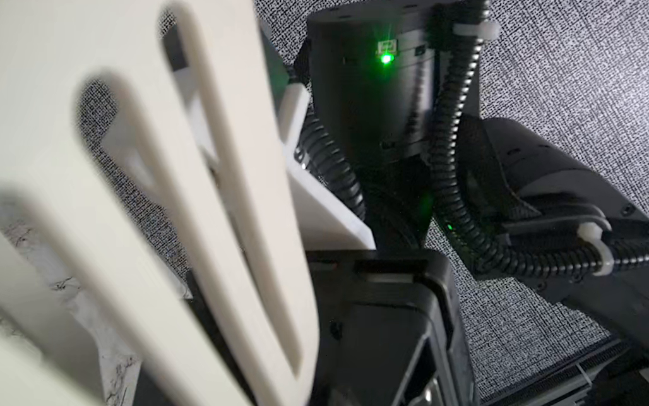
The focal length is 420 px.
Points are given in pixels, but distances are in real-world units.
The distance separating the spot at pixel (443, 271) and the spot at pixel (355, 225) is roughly 3 centimetres.
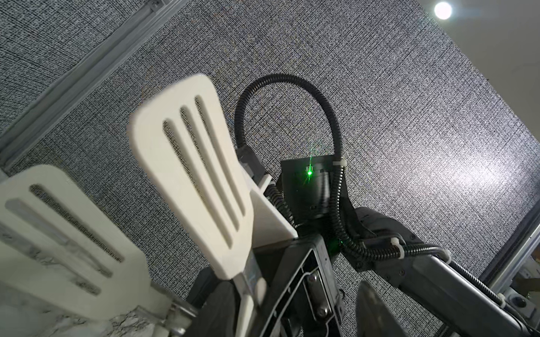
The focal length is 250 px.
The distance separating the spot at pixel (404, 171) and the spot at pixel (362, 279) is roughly 27 centimetres.
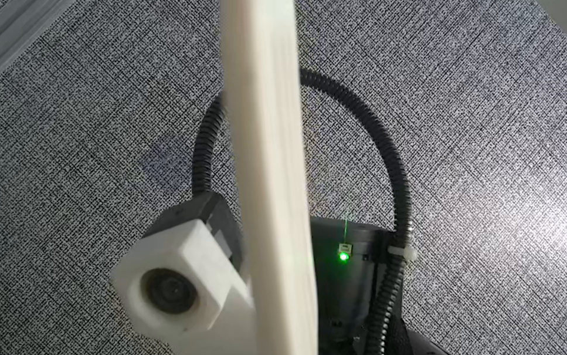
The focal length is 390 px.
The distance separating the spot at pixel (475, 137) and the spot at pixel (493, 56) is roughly 13 centimetres.
